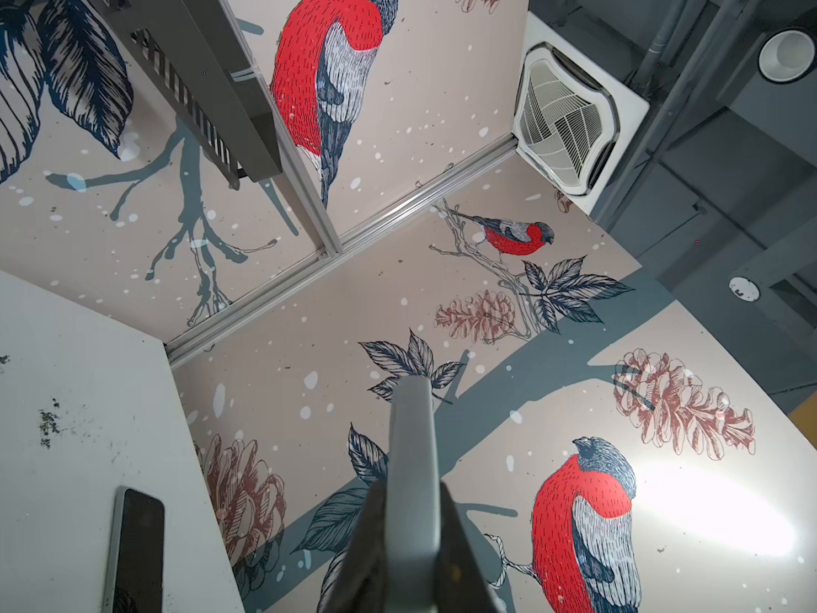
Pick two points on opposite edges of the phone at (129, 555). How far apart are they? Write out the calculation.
Physical size ≈ 6.7 cm
Edge pixels: (109, 555), (163, 557)
Size in the image = √((163 - 109)² + (557 - 555)²) = 54 px
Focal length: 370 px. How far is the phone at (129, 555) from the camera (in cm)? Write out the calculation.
Distance = focal length · physical size / size in the image = 370 · 6.7 / 54 = 45.9 cm
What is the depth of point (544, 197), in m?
0.88
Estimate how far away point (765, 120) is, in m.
1.64
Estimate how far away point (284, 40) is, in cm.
52.0
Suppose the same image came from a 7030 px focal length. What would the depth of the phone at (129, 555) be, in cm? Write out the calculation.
Distance = focal length · physical size / size in the image = 7030 · 6.7 / 54 = 872.2 cm
